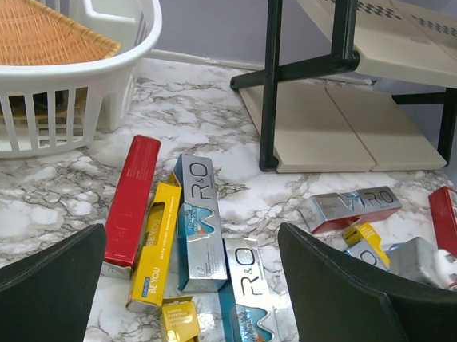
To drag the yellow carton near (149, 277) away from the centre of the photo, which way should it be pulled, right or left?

Left

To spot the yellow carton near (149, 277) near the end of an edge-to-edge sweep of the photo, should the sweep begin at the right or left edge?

Right

